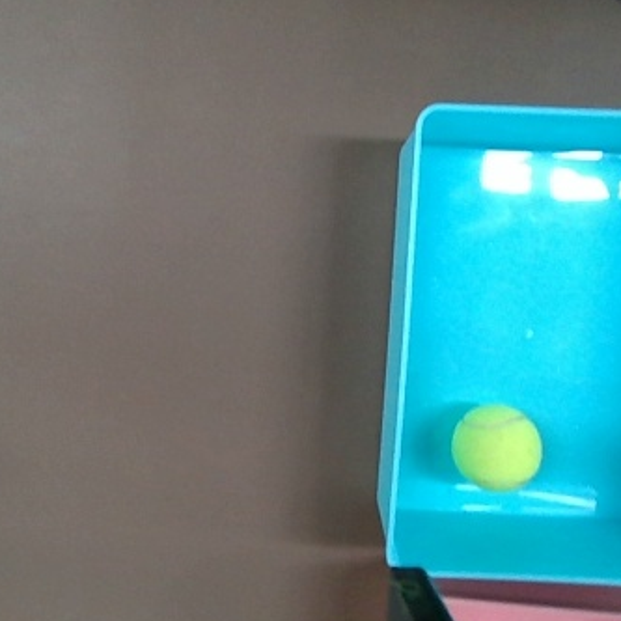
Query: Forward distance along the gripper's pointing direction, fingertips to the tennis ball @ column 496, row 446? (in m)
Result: 0.360 m
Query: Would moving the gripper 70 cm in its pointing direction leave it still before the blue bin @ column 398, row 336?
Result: No
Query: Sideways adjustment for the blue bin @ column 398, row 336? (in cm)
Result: Right by 13.3 cm
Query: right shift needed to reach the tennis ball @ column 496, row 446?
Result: Yes
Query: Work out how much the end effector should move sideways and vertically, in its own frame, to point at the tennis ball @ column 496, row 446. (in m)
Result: Right by 0.212 m / down by 0.076 m
